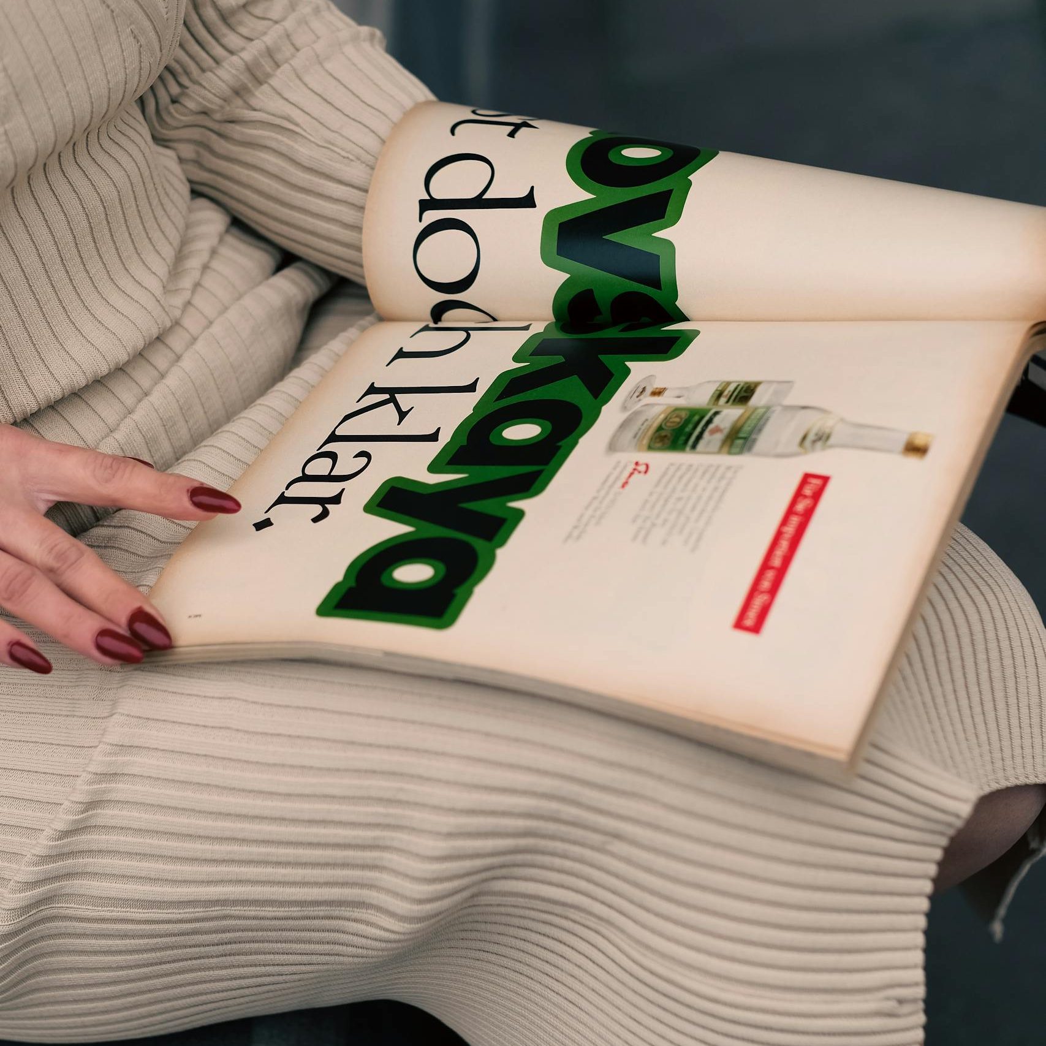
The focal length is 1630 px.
Before I do anything, I need to know how wide the red printed mark at pixel x=779, y=553 is. 8 mm
Give an estimate of the overall length of the magazine page at pixel x=611, y=516. 262 mm
Let me know the depth of the magazine page at pixel x=611, y=516. 528 mm
